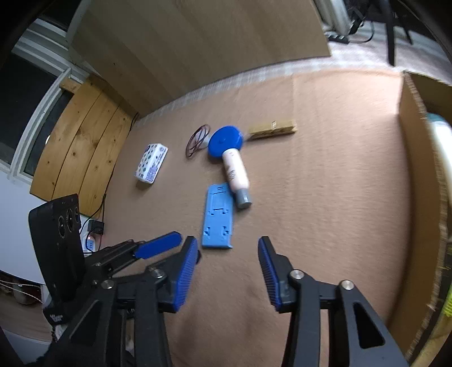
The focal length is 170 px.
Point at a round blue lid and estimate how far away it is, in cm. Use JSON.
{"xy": [226, 138], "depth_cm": 22.2}
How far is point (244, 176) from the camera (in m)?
0.19
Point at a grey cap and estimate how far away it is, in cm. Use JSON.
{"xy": [243, 201], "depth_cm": 17.8}
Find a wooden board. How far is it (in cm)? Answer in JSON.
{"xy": [101, 166], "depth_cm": 46.0}
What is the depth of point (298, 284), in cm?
6.9
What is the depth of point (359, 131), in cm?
14.0
